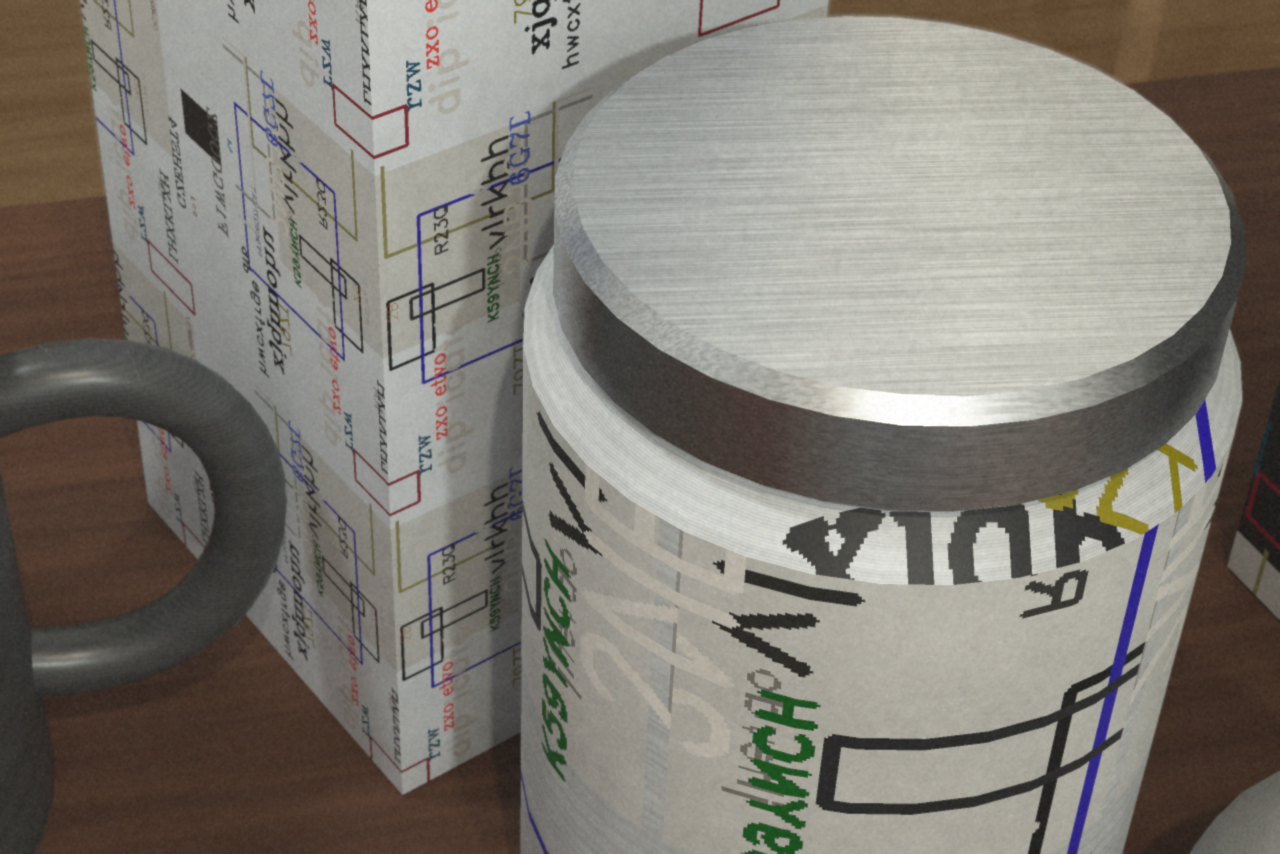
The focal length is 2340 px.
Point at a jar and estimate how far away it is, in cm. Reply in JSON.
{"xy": [866, 448], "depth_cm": 22.4}
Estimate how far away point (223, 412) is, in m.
0.303
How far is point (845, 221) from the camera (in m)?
0.243
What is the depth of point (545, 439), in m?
0.252
